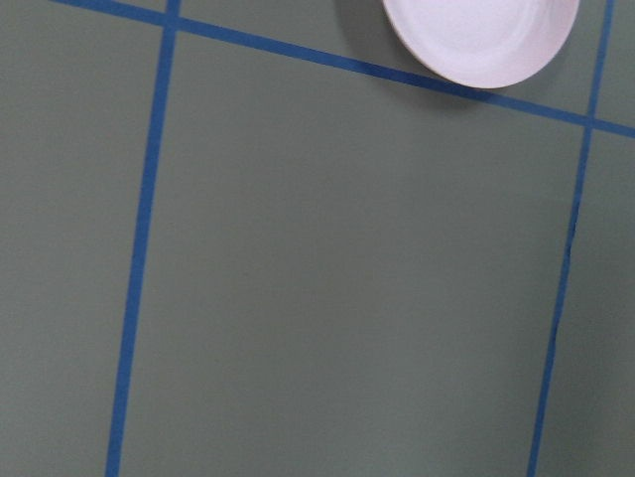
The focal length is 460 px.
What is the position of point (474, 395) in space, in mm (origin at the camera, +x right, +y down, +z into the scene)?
(152, 149, 445)

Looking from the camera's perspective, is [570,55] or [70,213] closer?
[70,213]

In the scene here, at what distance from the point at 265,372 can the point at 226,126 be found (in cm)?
20.3

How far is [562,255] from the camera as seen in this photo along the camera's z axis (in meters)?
0.457

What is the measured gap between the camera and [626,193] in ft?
1.548

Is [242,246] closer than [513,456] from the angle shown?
Yes

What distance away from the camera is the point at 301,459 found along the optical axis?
0.402 m

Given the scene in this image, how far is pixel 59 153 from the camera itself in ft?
1.084

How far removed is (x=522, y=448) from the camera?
1.528 ft

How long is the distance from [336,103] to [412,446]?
318mm

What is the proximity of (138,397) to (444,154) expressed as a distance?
0.328 metres

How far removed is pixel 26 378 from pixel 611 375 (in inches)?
21.68

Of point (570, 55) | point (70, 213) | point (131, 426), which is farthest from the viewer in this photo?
point (570, 55)

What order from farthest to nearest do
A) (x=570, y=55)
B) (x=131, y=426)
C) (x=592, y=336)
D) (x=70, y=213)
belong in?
(x=592, y=336), (x=570, y=55), (x=131, y=426), (x=70, y=213)

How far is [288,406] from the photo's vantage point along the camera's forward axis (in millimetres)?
394

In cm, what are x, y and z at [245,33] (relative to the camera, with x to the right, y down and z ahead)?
(-5.6, -16.1, 35.8)

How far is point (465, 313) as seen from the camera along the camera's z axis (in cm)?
43.4

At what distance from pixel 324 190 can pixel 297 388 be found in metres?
0.170

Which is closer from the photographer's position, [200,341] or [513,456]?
[200,341]

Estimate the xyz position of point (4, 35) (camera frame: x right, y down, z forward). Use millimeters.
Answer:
(-216, -141, 315)

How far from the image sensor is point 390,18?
0.365m

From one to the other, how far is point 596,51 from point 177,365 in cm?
48.4

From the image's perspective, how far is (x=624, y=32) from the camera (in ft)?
1.487
